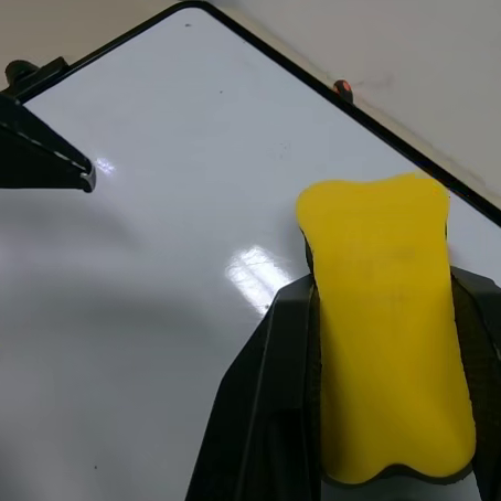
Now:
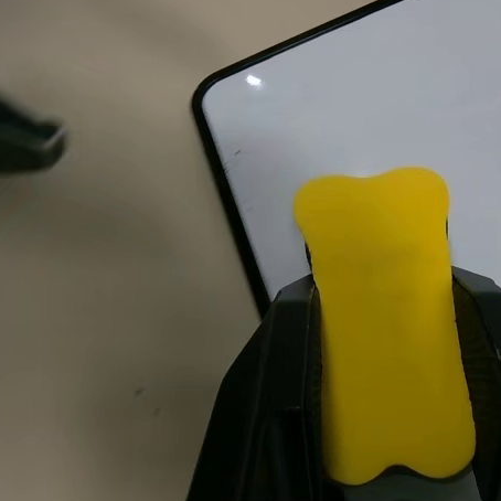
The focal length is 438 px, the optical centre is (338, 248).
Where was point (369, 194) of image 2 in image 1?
moved
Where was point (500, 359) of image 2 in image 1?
on the gripper
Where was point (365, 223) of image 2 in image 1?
moved
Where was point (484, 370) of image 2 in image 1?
on the gripper
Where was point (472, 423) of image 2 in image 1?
on the gripper
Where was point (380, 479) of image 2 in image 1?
on the gripper
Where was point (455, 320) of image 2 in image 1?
on the gripper
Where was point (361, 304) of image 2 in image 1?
moved
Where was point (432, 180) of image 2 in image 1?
moved
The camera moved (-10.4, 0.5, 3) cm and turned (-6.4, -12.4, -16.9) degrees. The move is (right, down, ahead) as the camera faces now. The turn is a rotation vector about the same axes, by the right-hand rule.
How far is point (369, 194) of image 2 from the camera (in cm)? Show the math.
In image 1: it moved, so can't triangulate
Depth ≈ 9.8 cm
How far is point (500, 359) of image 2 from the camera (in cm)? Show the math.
In image 1: it moves with the camera, so can't triangulate
Depth ≈ 6.6 cm
